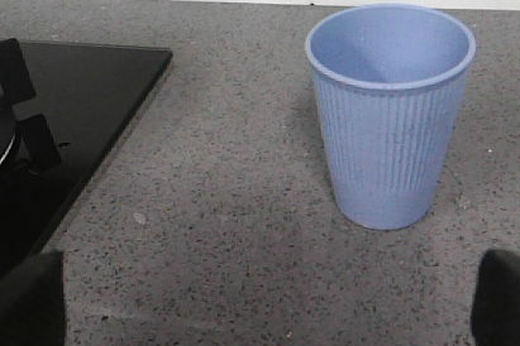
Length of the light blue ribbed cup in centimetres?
12.0 cm
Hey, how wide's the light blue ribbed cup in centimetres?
6.8 cm
